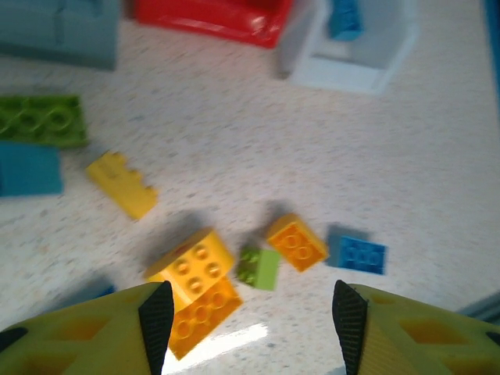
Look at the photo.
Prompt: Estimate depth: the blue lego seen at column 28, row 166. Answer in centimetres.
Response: About 18.2 cm.

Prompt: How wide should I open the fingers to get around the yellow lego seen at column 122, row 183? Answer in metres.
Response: About 0.023 m.

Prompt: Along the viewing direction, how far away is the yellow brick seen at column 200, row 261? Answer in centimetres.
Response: About 21.3 cm.

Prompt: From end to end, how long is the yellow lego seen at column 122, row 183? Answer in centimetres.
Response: About 4.7 cm.

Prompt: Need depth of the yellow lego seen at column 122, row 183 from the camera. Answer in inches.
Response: About 7.9 in.

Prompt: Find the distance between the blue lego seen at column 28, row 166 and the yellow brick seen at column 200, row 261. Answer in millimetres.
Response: About 122 mm.

